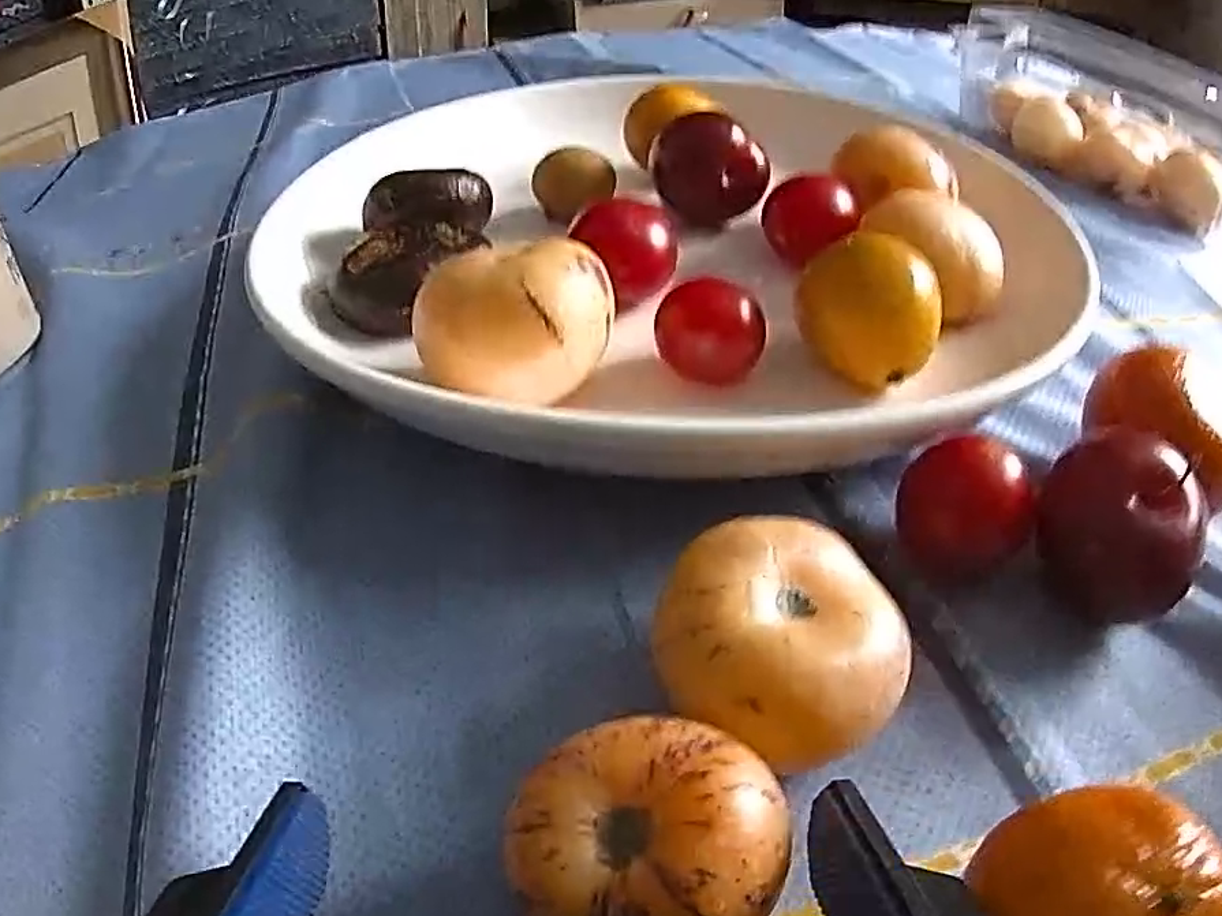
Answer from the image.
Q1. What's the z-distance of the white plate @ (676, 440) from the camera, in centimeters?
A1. about 14.8 centimeters

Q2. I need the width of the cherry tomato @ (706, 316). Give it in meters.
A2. about 0.027 meters

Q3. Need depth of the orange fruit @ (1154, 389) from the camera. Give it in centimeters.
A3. about 15.4 centimeters

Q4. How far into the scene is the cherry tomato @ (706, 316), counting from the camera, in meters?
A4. about 0.188 meters

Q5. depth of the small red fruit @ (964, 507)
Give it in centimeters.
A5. about 15.0 centimeters

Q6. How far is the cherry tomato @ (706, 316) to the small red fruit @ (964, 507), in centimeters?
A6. about 7.5 centimeters

